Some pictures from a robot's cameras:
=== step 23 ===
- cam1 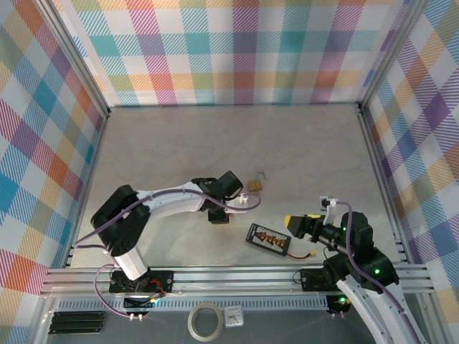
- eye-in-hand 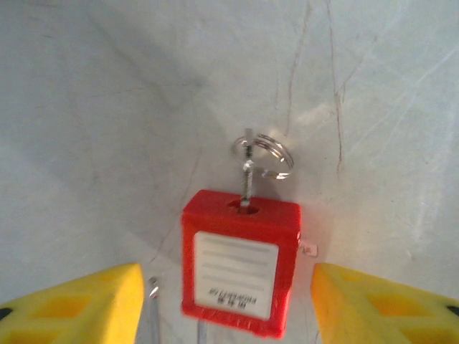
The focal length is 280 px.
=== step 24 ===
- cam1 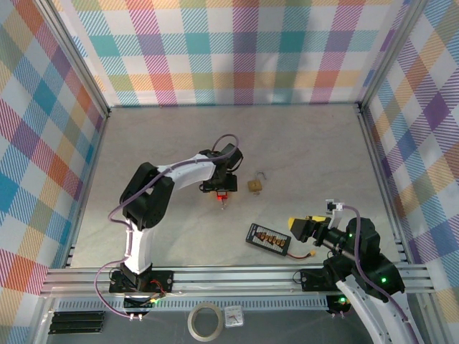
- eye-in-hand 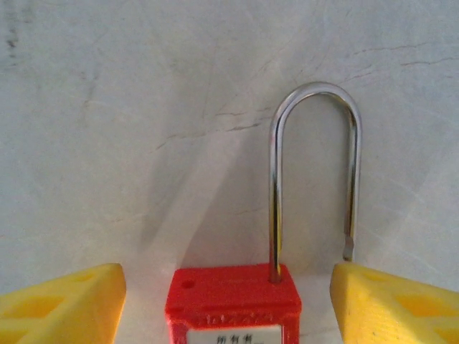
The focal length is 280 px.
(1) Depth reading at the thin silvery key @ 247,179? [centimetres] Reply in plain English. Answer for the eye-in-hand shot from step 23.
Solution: 10.3 centimetres or so.
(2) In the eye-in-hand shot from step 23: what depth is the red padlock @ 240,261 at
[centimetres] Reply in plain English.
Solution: Roughly 9.1 centimetres.
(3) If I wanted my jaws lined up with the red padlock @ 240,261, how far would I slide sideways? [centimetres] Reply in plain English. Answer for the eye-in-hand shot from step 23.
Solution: About 0.4 centimetres to the right.
